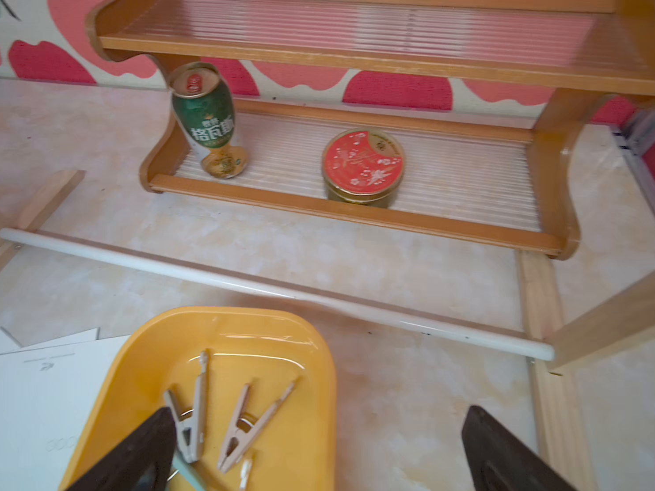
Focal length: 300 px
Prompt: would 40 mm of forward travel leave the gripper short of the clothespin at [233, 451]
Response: Yep.

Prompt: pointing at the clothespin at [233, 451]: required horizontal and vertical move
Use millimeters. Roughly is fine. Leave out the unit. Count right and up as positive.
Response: [-66, -142]

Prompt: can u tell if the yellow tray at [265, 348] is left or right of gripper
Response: left

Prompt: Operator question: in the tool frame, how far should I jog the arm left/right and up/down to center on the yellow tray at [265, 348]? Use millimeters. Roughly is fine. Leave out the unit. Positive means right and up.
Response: [-48, -106]

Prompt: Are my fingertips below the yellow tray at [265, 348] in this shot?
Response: Yep.

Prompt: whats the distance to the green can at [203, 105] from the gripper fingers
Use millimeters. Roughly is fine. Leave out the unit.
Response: 313

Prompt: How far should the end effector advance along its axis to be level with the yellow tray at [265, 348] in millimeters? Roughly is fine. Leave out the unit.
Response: 147

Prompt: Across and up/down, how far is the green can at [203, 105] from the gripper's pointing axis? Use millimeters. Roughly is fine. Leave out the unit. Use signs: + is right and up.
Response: [-120, 81]

